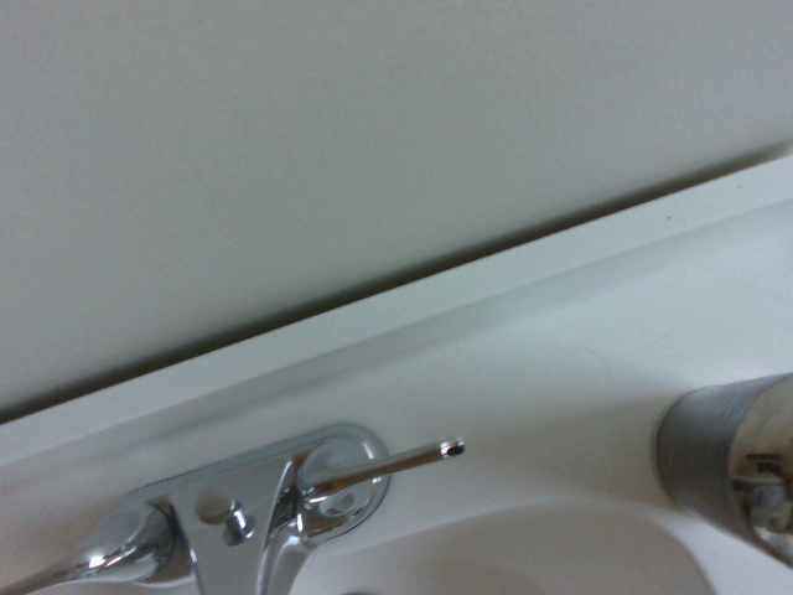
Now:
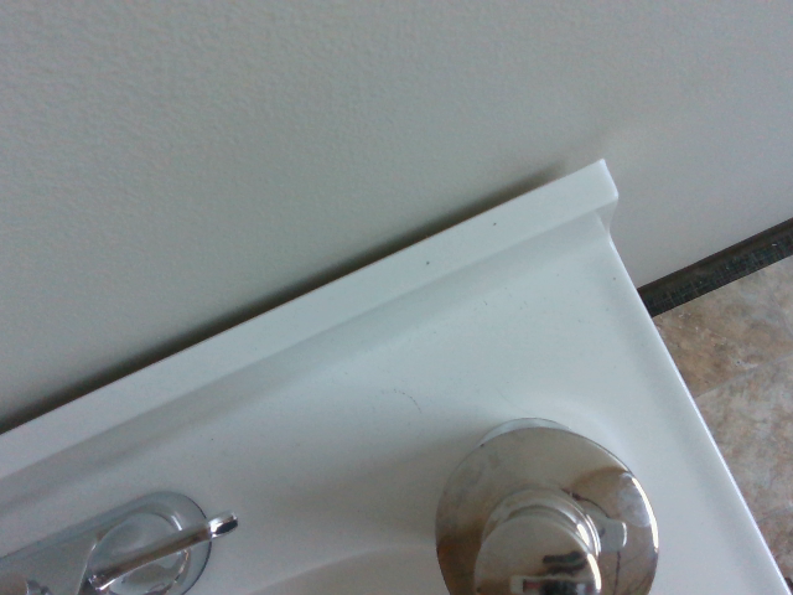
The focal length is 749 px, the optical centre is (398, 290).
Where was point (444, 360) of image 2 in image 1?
[637, 323]
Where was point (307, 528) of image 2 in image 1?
[486, 473]
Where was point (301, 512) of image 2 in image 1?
[481, 457]
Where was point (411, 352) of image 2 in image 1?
[605, 313]
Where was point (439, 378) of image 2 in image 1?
[630, 341]
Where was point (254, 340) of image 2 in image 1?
[481, 279]
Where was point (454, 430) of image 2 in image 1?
[640, 393]
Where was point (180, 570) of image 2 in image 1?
[367, 500]
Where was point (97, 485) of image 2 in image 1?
[286, 410]
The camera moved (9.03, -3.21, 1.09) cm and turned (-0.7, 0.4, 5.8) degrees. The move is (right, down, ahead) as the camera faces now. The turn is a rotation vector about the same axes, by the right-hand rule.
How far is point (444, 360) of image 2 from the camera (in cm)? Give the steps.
Same point in image 1: (637, 323)
Lens distortion: small
With the camera's turn undone = (637, 323) rotated by (0.7, -0.4, -5.8) degrees = (633, 290)
Disparity in x = 633 - 444 = 189 px
Pixels from centre = 633 - 398 = 235 px
Depth = (focal length × move right - pixels from centre × move ahead) / disparity = (749 × 9.03 - 235 × 1.09) / 189 = (6763.47 - 256.15) / 189 = 6507.32 / 189 = 34.4 cm
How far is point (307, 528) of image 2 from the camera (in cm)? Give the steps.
Same point in image 1: (486, 473)
Lens distortion: small
With the camera's turn undone = (486, 473) rotated by (0.7, -0.4, -5.8) degrees = (498, 454)
Disparity in x = 498 - 307 = 191 px
Pixels from centre = 498 - 398 = 100 px
Depth = (focal length × move right - pixels from centre × move ahead) / disparity = (749 × 9.03 - 100 × 1.09) / 191 = (6763.47 - 109) / 191 = 6654.47 / 191 = 34.8 cm
